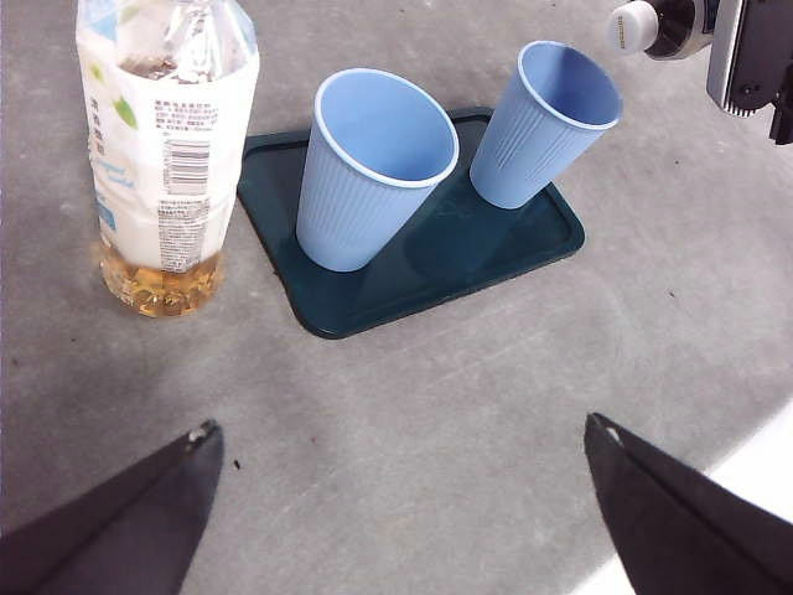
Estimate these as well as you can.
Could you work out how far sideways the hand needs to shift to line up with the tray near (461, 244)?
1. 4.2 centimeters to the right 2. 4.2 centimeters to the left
1.
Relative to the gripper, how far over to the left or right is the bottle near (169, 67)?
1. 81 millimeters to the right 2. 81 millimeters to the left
2.
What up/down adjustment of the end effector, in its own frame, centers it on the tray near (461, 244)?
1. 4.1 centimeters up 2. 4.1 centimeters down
2.
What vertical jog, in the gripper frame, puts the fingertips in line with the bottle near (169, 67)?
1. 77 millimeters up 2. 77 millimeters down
1.
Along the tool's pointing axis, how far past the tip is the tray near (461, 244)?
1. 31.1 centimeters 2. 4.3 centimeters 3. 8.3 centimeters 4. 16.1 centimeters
1.
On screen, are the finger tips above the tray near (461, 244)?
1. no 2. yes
1.
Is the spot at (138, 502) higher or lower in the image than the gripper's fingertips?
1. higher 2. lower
2.
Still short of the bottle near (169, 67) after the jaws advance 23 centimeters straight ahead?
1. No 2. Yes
1.
